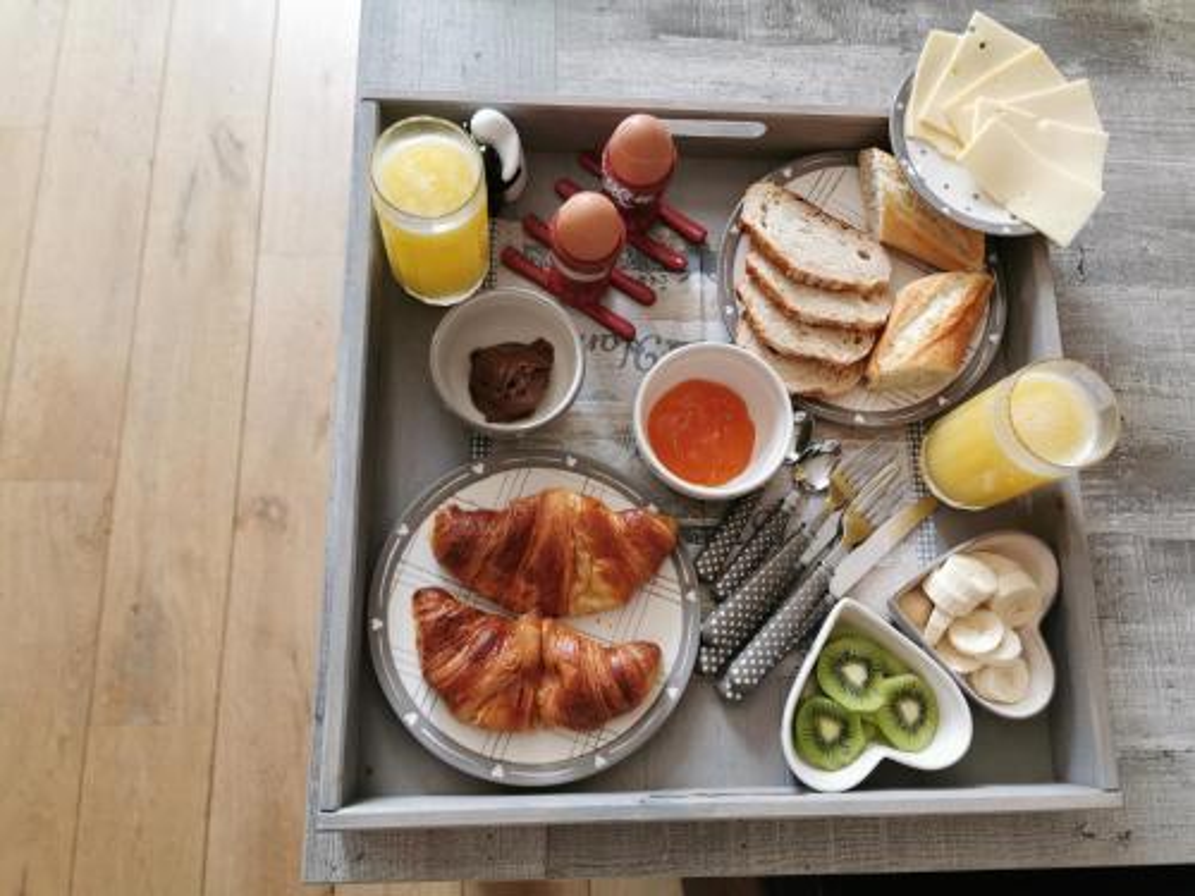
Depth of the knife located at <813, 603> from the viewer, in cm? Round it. 92 centimetres
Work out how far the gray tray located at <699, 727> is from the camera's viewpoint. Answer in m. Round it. 0.91 metres
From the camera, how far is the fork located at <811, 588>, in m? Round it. 0.92 metres
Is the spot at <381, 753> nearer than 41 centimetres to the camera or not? Nope
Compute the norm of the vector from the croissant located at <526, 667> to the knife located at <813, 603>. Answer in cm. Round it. 19 centimetres
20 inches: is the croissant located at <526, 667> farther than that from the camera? Yep
